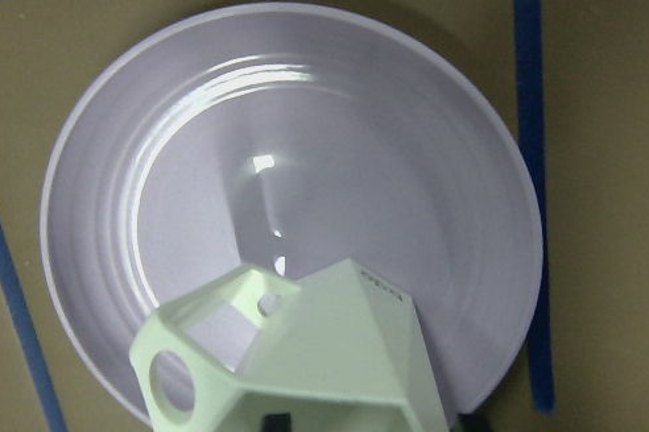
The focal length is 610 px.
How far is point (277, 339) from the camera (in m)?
0.216
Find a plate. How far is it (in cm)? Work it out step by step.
Position in the image: (289, 138)
Edge pixels: (42, 216), (536, 205)
Size in the image = √((536 - 42)² + (216 - 205)²) = 494 px
Actual size ≈ 19.3 cm
Depth = focal length · actual size / size in the image = 610 · 19.3 / 494 = 23.8 cm
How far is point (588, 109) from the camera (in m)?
0.236
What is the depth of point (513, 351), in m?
0.242
